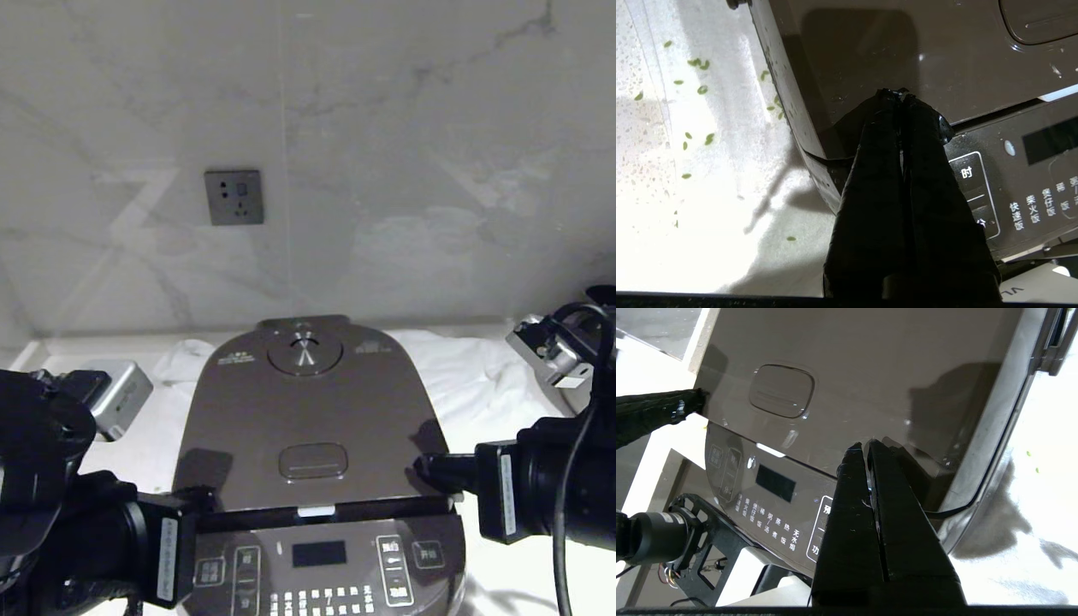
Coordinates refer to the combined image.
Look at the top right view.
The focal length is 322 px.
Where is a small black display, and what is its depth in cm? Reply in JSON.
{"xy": [1056, 139], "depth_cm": 15.5}
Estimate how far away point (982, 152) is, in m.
0.146
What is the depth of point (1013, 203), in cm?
15.0
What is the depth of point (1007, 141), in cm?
14.9
